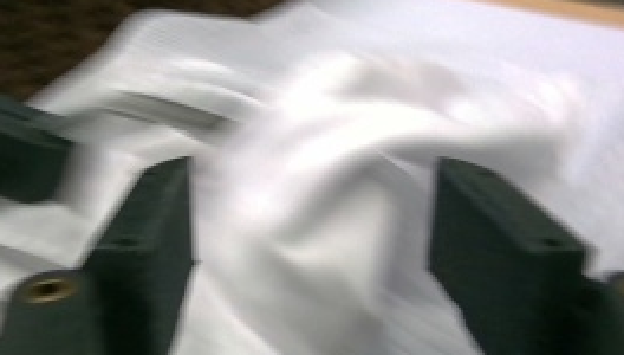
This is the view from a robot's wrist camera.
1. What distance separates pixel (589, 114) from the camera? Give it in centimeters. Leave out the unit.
30.1
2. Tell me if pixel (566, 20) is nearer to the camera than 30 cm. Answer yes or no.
No
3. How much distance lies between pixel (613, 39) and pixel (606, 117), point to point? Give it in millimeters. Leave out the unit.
101
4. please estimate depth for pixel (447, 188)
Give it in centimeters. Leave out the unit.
10.1
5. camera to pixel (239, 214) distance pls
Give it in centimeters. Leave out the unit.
15.2
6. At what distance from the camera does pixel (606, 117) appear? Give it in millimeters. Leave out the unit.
299
